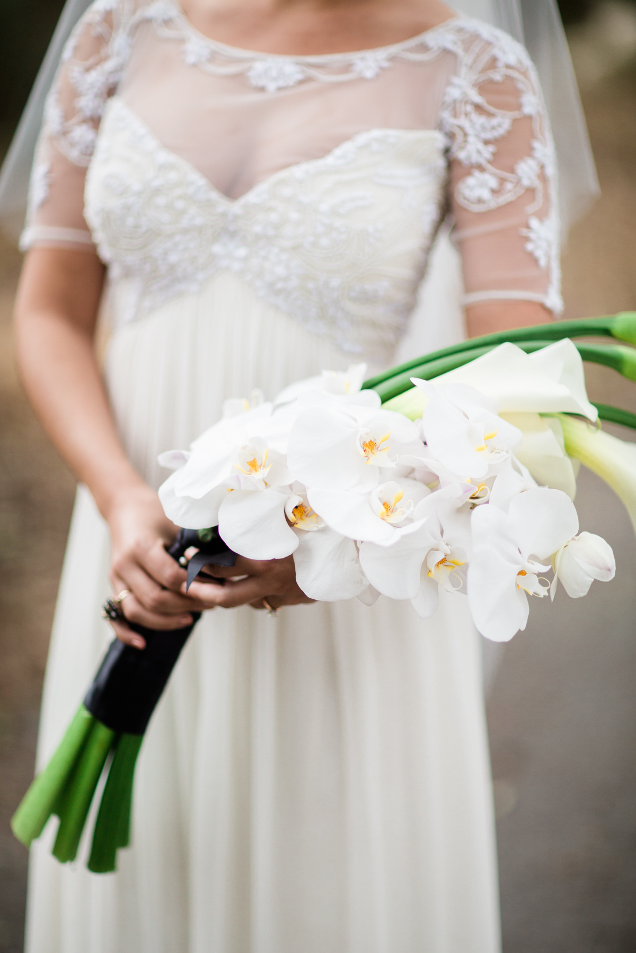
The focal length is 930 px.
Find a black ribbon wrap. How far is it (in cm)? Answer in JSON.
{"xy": [160, 655], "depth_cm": 75.4}
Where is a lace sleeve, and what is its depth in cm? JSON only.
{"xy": [503, 173], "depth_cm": 80.6}
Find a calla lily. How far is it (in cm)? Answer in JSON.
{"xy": [518, 382], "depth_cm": 58.1}
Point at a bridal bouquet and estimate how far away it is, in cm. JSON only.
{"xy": [407, 484], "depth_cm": 57.2}
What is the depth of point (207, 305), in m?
0.86
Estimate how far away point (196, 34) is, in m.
0.88
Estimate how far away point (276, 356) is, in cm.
85.7
